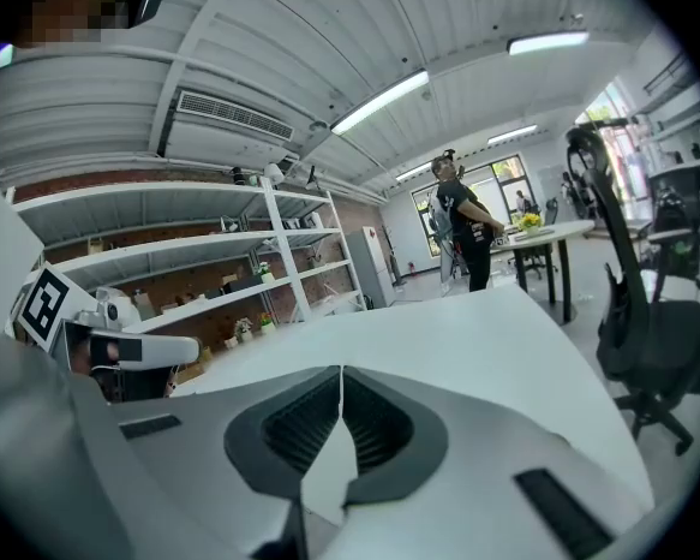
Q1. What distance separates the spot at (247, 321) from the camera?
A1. The spot at (247, 321) is at a depth of 1.47 metres.

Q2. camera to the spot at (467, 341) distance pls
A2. The spot at (467, 341) appears at a camera distance of 0.30 metres.

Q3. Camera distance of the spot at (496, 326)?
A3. Relative to the camera, the spot at (496, 326) sits at a depth of 0.30 metres.

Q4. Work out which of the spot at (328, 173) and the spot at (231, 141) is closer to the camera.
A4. Looking at the spot at (328, 173) and the spot at (231, 141), the camera sits closer to the spot at (231, 141).

